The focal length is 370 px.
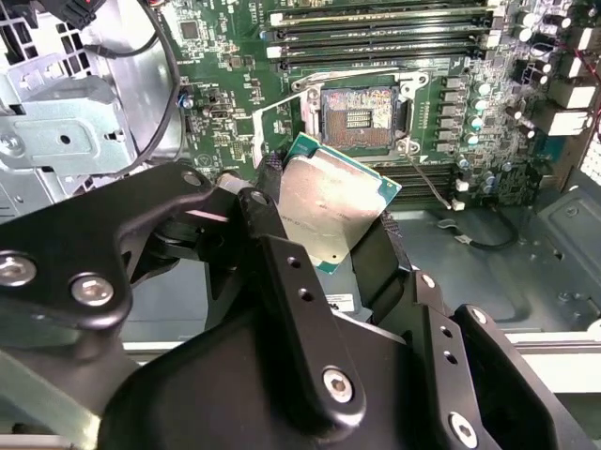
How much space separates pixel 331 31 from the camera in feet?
0.85

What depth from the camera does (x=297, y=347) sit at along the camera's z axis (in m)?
0.07

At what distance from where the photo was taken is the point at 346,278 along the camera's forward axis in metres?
0.28

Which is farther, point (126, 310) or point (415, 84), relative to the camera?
point (415, 84)

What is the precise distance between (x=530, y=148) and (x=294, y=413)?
32.6cm

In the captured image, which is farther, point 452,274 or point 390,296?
point 452,274

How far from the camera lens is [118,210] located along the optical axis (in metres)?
0.08

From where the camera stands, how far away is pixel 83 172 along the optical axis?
9.42 inches

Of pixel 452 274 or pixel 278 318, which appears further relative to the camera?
pixel 452 274

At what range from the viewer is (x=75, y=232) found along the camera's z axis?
0.235 ft

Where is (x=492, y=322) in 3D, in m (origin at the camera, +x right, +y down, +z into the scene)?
(0.060, 0.031, 0.115)

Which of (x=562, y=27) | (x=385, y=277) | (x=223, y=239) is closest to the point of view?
(x=223, y=239)

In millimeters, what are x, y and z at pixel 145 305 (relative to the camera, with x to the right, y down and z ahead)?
(-113, 61, 272)

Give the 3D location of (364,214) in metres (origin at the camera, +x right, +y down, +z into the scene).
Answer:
(0.027, -0.003, 0.151)

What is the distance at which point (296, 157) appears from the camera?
138 mm

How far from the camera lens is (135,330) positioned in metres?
0.24

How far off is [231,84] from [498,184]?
0.799ft

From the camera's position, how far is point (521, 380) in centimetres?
9.3

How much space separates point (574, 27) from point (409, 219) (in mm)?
182

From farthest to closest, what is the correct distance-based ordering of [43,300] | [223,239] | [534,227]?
[534,227], [223,239], [43,300]

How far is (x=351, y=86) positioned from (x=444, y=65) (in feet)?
0.23

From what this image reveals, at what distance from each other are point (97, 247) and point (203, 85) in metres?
0.24

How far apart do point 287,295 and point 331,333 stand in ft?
0.04
